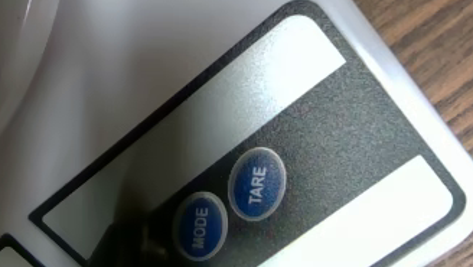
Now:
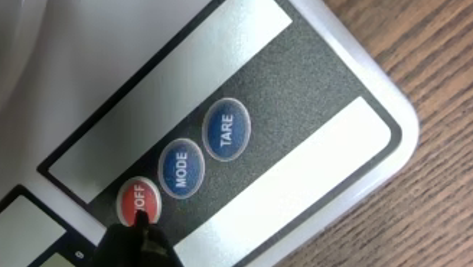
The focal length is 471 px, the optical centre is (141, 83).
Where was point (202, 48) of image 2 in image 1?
[236, 86]
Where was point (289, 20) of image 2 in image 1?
[342, 60]
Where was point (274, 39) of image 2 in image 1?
[323, 81]
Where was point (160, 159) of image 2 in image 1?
[176, 215]
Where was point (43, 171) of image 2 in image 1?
[36, 219]
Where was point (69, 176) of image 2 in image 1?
[66, 229]
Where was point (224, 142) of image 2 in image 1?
[253, 198]
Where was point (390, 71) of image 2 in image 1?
[449, 125]
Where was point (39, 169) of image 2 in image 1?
[31, 217]
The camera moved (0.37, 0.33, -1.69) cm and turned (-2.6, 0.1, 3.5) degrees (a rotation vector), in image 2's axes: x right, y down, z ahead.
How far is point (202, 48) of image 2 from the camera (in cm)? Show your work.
Same point in image 1: (236, 86)
Lens distortion: small
Corrected for the turn = (236, 86) rotated by (2.6, -0.1, -3.5) degrees = (235, 59)
Parallax in x = 235 - 202 = 33 px
Pixels from centre = 235 - 141 = 94 px
Depth = (focal length * move right - pixels from centre * move ahead) / parallax = (471 * 0.37 - 94 * (-1.69)) / 33 = (174.27 - (-158.86)) / 33 = 333.13 / 33 = 10.1 cm
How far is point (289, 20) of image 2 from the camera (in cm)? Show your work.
Same point in image 1: (342, 60)
Lens distortion: small
Corrected for the turn = (342, 60) rotated by (2.6, -0.1, -3.5) degrees = (339, 26)
Parallax in x = 339 - 289 = 50 px
Pixels from centre = 339 - 141 = 198 px
Depth = (focal length * move right - pixels from centre * move ahead) / parallax = (471 * 0.37 - 198 * (-1.69)) / 50 = (174.27 - (-334.62)) / 50 = 508.89 / 50 = 10.2 cm
